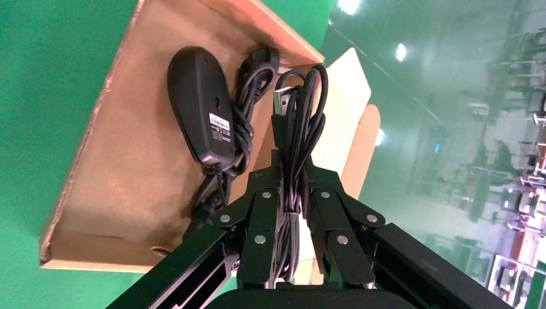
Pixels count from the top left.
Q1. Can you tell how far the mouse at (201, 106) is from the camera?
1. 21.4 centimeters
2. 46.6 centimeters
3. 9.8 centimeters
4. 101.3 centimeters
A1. 1

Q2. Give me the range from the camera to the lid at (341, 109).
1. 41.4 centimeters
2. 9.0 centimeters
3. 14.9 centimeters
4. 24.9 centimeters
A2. 1

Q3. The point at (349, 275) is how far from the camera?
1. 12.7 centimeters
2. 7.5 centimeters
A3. 2

